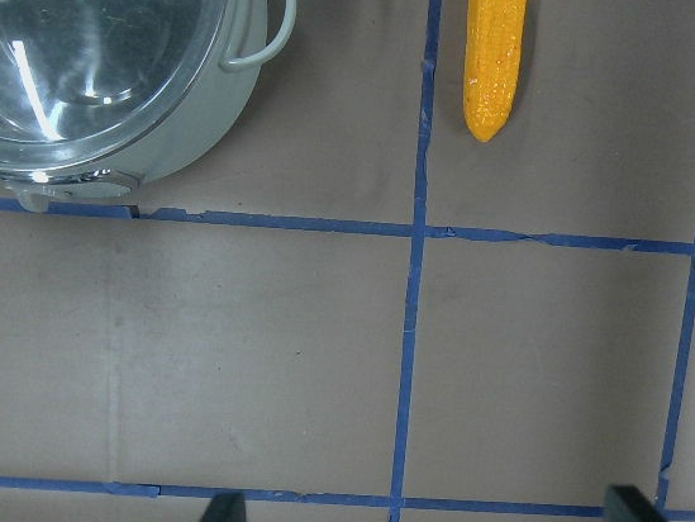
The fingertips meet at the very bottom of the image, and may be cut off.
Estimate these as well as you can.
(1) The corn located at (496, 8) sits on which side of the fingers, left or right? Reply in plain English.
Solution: right
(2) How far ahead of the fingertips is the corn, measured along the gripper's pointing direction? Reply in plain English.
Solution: Around 11.2 inches to go.
